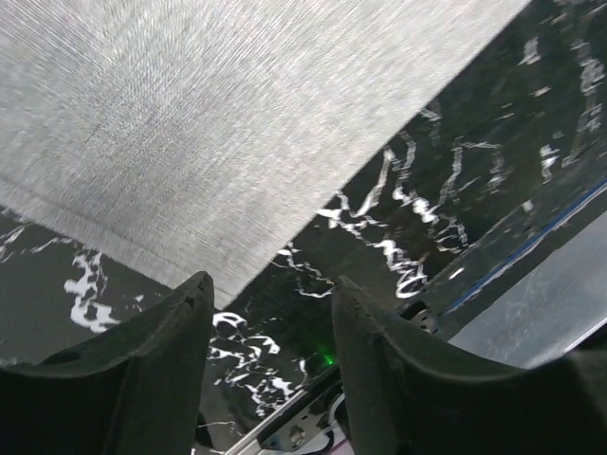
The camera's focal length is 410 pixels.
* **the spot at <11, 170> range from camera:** 14 cm.
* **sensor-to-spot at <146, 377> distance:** 7 cm.
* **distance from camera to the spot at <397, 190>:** 25 cm.
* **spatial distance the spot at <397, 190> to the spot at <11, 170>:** 19 cm.
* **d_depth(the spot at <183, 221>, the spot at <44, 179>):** 4 cm.
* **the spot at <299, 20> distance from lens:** 15 cm.
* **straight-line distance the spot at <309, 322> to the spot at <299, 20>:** 20 cm.
